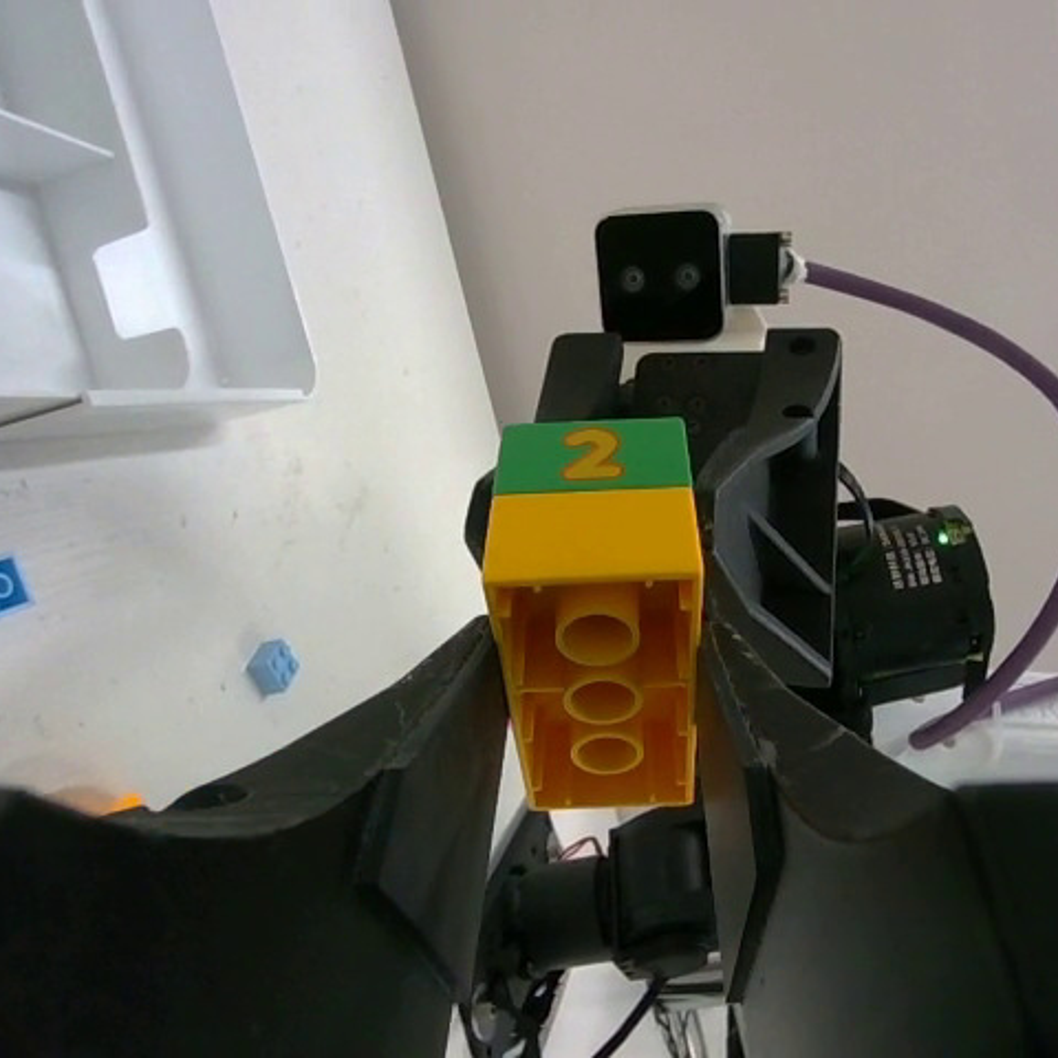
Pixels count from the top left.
From where the picture was taken, the yellow lego brick at (x=591, y=574) is about 12.4 centimetres away.
The maximum extent of the green brick at (x=622, y=452) is roughly 3.1 centimetres.
Of the green brick at (x=622, y=452) and the white tray at (x=117, y=296), the lower depth value goes to the green brick.
